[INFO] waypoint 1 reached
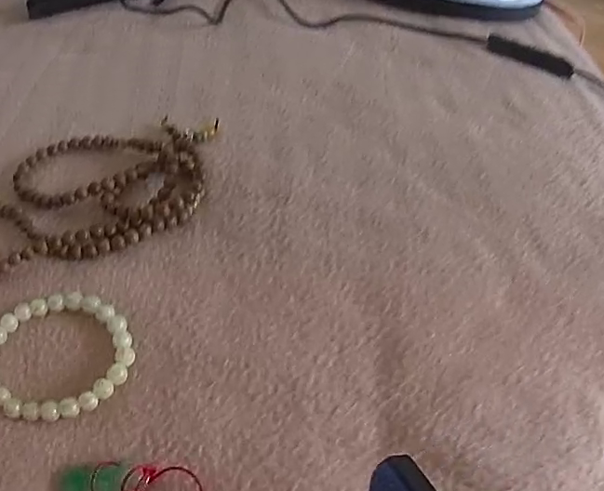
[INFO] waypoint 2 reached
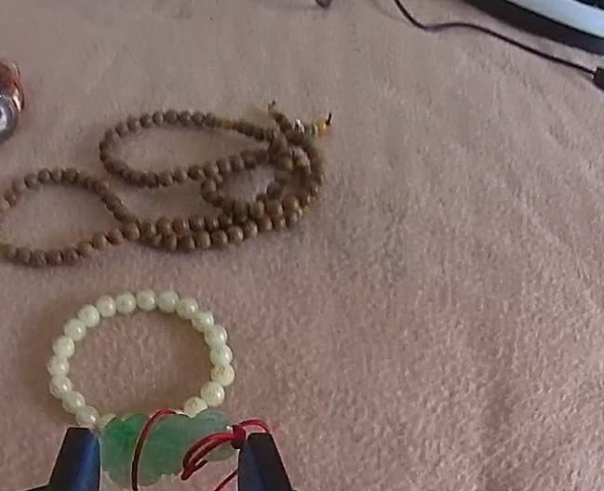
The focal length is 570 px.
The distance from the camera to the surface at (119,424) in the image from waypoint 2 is 132 mm.
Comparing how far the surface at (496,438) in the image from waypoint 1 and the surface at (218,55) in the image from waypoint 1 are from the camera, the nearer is the surface at (496,438) in the image from waypoint 1.
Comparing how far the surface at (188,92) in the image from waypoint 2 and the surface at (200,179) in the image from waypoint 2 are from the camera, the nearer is the surface at (200,179) in the image from waypoint 2.
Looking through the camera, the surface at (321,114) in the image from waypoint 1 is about 327 mm away.
